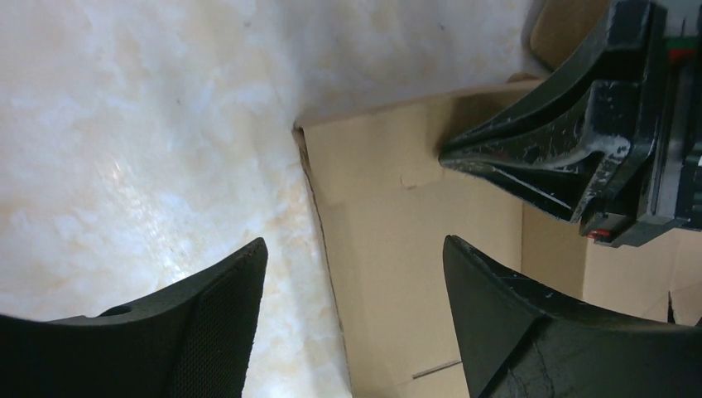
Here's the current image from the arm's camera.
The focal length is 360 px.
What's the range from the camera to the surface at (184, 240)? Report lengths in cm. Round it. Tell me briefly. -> The distance between the lens and the surface at (184, 240) is 25 cm.
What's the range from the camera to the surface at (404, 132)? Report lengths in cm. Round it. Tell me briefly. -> The distance between the lens and the surface at (404, 132) is 21 cm.
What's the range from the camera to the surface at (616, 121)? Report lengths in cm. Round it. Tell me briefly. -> The distance between the lens and the surface at (616, 121) is 10 cm.
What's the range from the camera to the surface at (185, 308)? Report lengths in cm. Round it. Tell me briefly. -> The distance between the lens and the surface at (185, 308) is 8 cm.
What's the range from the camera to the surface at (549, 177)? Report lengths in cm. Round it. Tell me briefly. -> The distance between the lens and the surface at (549, 177) is 17 cm.
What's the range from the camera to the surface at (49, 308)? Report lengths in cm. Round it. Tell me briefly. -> The distance between the lens and the surface at (49, 308) is 24 cm.
